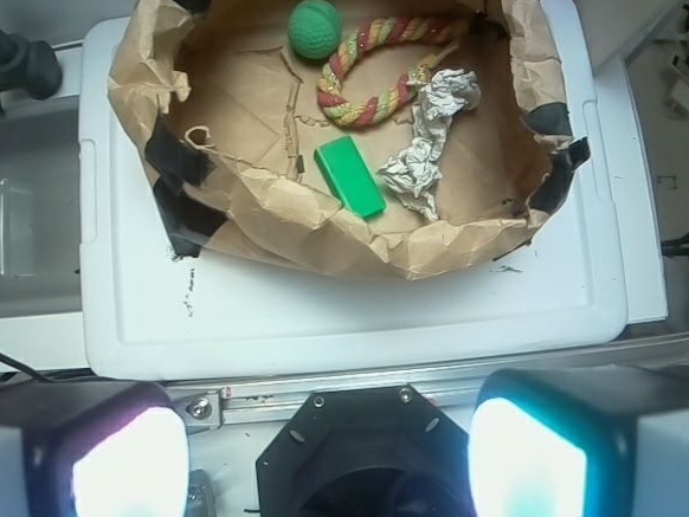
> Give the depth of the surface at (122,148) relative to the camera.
29.6 cm.
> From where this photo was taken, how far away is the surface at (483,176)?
29.6 cm.
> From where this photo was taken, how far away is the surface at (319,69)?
30.4 cm.
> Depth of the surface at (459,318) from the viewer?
28.7 cm.
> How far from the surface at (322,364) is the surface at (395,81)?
22.1 cm.
